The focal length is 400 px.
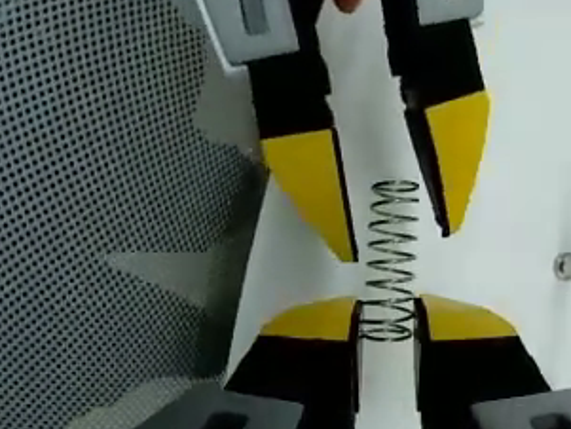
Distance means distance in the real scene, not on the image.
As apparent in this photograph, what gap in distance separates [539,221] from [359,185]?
108mm

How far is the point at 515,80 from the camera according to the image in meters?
0.215

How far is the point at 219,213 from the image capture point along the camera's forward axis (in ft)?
0.787

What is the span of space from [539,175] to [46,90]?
0.260 metres

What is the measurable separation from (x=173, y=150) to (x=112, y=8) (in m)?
0.080

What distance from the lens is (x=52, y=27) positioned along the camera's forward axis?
0.135 m

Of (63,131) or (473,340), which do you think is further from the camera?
(63,131)

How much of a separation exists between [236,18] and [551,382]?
0.774 ft

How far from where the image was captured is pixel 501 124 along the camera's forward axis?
0.212 metres

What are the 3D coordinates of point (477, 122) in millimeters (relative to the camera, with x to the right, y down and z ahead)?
(56, -26, 106)

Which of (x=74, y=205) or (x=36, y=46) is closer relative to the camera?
(x=36, y=46)

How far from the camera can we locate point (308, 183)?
0.385 feet

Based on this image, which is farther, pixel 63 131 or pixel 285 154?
pixel 63 131

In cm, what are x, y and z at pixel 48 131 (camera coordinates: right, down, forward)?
(-10.4, -2.8, 15.0)

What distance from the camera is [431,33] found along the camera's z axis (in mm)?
98

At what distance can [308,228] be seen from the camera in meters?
0.223

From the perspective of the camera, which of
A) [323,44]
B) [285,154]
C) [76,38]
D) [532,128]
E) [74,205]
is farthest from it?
[323,44]

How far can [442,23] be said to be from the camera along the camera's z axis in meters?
0.097

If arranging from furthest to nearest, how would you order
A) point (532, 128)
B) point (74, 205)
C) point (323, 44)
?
point (323, 44) → point (532, 128) → point (74, 205)

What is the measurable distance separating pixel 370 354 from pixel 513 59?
20.4 cm

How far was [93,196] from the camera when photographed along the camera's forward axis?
0.177 meters

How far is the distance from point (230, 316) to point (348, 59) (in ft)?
0.581

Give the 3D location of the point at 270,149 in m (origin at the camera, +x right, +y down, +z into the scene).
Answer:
(-0.004, -0.018, 0.114)
